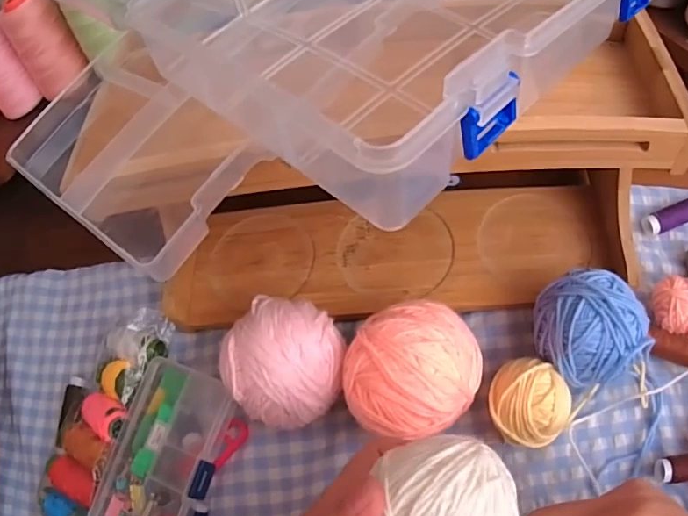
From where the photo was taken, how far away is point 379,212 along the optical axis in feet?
0.617

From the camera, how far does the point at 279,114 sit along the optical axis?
0.255 m

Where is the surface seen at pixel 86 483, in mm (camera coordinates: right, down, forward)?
(-181, 144, 315)

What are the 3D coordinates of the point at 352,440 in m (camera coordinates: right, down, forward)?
(0.004, 0.113, 0.323)

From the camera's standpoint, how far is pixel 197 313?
0.378 metres

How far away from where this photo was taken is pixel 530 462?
30.0 centimetres

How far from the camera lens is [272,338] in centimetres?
29.3

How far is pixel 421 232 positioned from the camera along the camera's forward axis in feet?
1.240

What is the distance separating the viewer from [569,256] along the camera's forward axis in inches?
13.76

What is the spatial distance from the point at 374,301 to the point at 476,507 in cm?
19.4

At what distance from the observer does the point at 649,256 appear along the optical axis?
0.345m

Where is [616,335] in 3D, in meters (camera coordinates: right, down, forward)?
(0.149, 0.040, 0.268)

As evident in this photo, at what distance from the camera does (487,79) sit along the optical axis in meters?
0.162

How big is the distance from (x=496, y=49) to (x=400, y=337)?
0.536 ft
